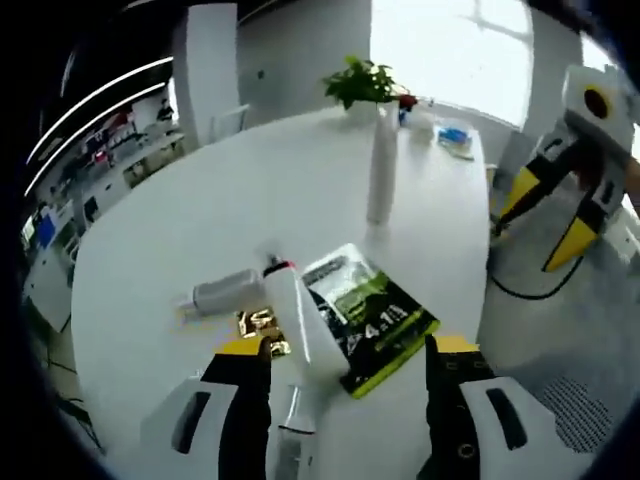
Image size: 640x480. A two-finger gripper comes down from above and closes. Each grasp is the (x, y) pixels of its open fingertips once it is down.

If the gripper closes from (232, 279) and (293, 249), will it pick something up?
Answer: No

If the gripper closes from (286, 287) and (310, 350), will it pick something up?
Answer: No

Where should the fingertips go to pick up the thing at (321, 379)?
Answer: [[269, 329], [324, 305]]

